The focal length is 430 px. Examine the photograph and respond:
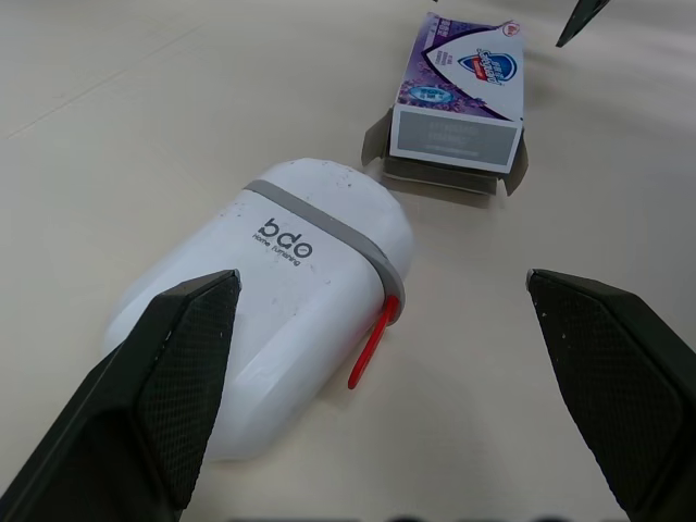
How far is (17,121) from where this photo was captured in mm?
221

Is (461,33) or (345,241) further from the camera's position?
(461,33)

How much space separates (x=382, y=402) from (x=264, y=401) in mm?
44

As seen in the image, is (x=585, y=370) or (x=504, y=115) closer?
(x=585, y=370)

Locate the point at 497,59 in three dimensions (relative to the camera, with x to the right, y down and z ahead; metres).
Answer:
(0.077, -0.105, 0.221)

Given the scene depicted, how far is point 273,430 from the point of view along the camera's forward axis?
107 mm

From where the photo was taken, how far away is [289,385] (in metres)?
0.108

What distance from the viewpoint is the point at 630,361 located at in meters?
0.066

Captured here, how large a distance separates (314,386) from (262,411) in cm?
1.8

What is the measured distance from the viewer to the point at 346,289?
0.124 m

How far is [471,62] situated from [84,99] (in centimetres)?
21.3

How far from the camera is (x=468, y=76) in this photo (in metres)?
0.209

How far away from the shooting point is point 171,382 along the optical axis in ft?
0.214

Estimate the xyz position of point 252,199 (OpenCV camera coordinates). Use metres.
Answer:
(-0.032, -0.020, 0.142)

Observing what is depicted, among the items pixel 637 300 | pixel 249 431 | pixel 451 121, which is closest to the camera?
pixel 637 300

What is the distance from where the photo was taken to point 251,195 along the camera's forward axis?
143mm

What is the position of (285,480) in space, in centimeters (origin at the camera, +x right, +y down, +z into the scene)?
(-1.8, 6.1, 11.8)

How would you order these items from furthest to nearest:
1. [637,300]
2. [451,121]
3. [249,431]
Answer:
[451,121]
[249,431]
[637,300]

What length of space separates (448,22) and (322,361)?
0.220 m

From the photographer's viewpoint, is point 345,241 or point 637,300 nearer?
point 637,300

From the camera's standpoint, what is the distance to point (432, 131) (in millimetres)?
191

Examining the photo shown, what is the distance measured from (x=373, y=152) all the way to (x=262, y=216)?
9.0 cm

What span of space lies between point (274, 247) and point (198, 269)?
2.3 cm
